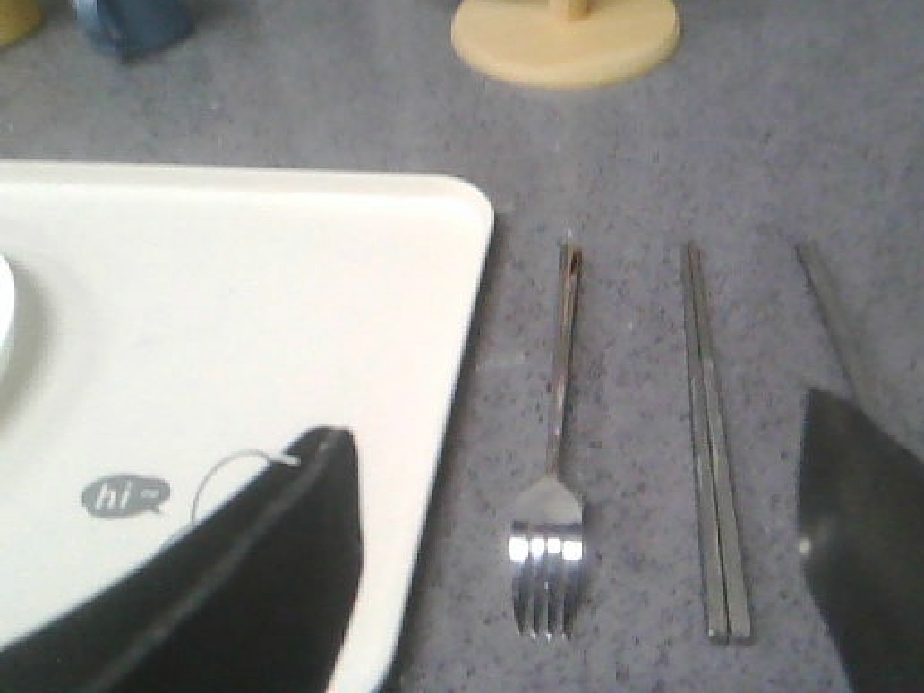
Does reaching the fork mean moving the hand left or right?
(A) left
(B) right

A

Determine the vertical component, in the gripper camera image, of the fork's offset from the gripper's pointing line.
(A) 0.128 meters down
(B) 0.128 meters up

A

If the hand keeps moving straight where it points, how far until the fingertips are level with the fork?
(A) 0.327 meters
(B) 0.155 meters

B

